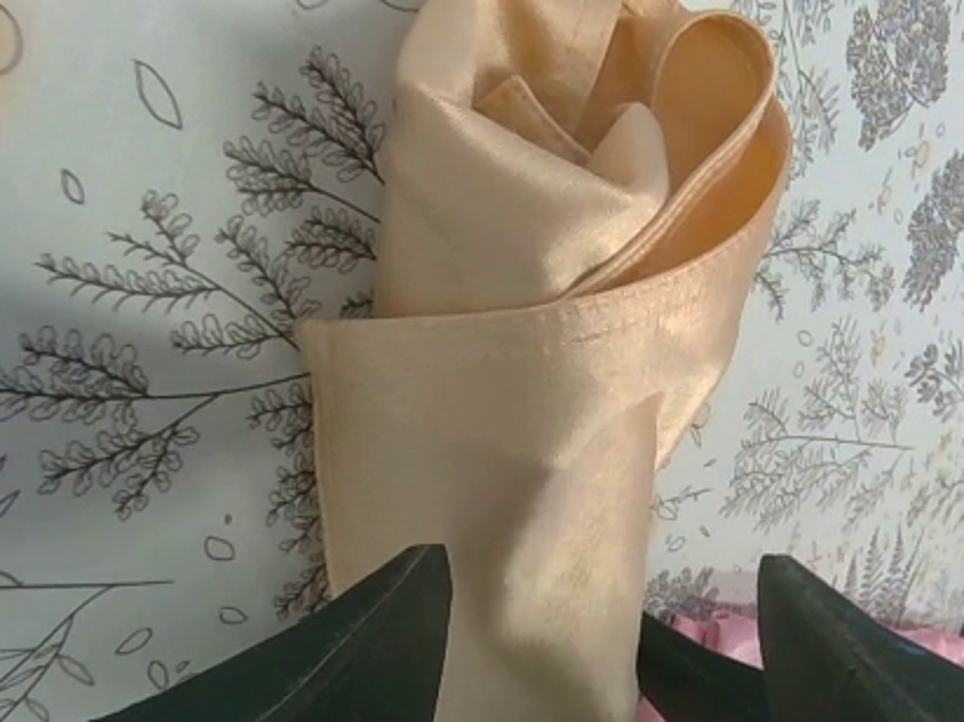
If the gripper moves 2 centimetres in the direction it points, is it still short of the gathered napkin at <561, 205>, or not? Yes.
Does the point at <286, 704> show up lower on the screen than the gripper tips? Yes.
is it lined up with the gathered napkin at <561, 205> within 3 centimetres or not No.
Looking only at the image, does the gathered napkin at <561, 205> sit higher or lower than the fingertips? Higher.
